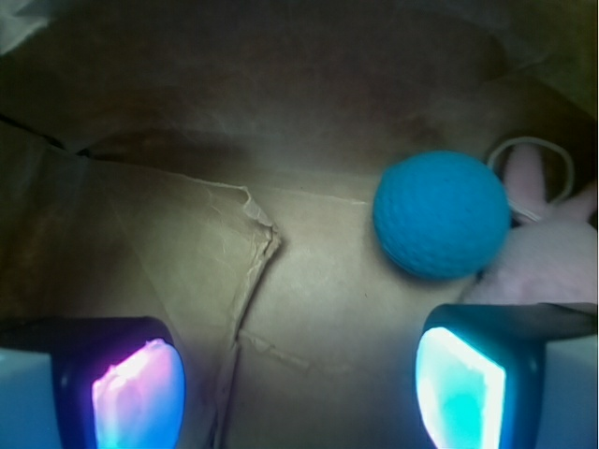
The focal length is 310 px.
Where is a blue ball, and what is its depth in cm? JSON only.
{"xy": [442, 210], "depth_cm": 8.5}
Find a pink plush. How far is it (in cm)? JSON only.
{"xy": [546, 264], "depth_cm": 8.1}
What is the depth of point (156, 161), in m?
0.128
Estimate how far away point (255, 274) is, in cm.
11.4
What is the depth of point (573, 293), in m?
0.075
